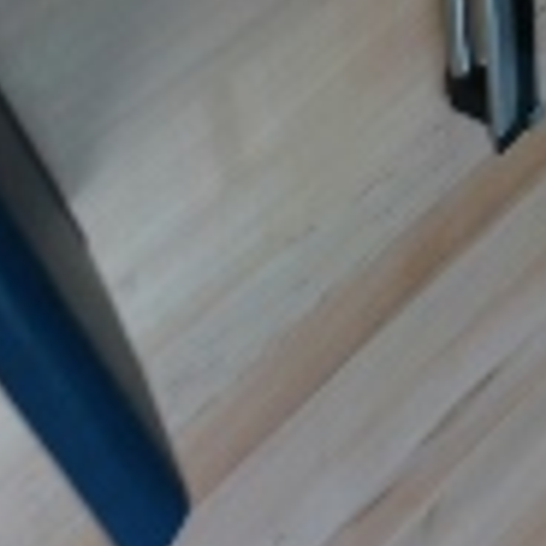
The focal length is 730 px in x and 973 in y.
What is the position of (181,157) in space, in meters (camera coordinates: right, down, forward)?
(-0.038, -0.036, 0.298)

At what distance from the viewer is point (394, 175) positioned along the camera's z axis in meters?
0.356

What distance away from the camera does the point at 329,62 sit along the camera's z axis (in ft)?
1.050

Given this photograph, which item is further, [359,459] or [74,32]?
[359,459]

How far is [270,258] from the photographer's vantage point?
333 mm

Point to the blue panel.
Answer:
(32, 275)

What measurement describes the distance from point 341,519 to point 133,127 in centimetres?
20.9

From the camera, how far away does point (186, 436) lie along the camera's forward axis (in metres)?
0.339

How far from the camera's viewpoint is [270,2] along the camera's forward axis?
0.977ft

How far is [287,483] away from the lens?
0.379 metres

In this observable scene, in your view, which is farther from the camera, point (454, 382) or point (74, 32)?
point (454, 382)

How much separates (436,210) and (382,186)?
1.50 inches

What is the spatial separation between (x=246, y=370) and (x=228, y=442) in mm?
28

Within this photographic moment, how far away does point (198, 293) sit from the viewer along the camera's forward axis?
320 millimetres

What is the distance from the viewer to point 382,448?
0.407m

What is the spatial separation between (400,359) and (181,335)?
0.131 metres

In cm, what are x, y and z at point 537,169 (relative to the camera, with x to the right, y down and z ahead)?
(14.5, -4.3, 40.5)
